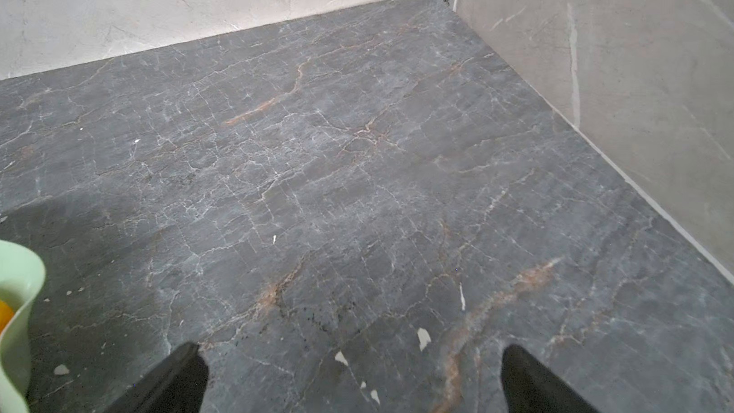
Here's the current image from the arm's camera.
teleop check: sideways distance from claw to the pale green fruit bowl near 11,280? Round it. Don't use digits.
seventeen centimetres to the left

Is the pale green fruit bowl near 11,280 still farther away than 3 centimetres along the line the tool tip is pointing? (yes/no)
yes

